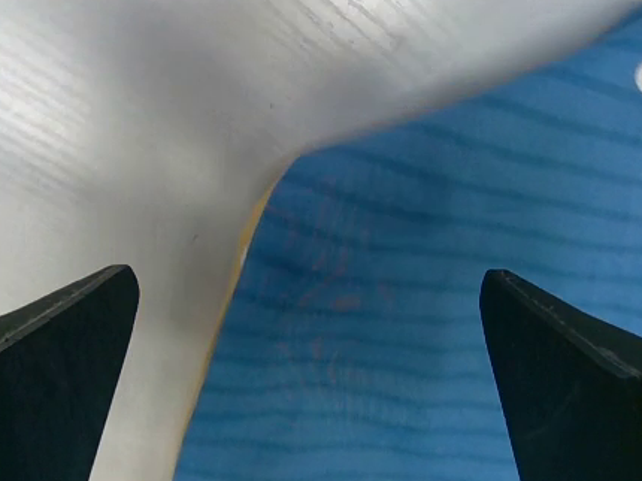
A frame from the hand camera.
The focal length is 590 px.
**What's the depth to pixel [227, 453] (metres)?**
0.193 m.

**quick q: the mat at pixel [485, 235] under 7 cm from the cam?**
Nope.

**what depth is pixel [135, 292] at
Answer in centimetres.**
15.3 cm.

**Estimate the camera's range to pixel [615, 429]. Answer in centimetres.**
8.1 cm.

